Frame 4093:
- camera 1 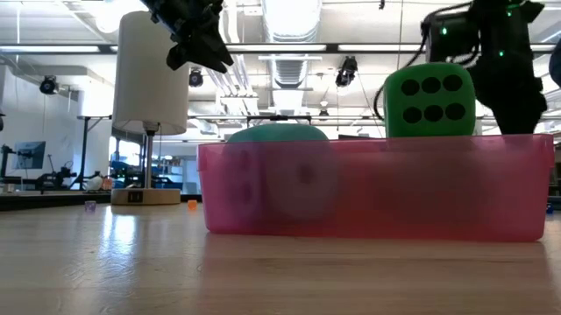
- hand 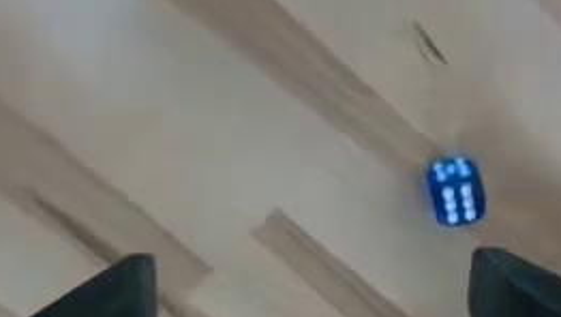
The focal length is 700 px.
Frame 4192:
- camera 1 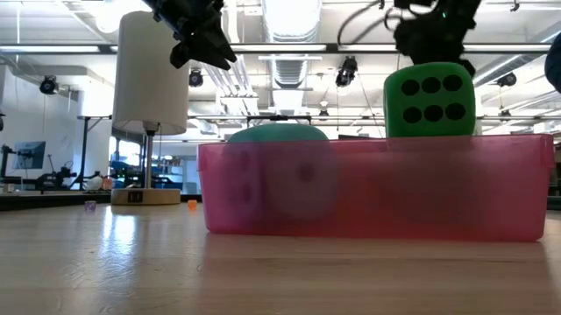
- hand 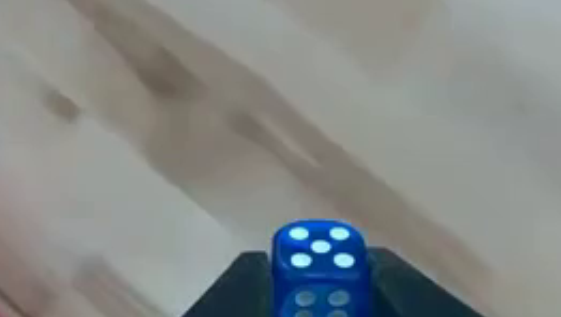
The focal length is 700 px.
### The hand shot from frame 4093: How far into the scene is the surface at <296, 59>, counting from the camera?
Close to 0.19 m.

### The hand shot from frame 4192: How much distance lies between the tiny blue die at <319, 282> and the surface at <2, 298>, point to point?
Approximately 0.24 m.

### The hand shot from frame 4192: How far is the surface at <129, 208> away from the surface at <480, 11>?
I'd say 0.17 m.

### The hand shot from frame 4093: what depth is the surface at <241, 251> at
It's about 0.21 m away.

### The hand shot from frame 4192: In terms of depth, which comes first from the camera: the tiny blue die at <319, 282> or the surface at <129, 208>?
The tiny blue die at <319, 282>.

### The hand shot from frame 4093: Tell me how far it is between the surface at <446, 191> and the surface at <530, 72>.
Around 0.04 m, point to point.

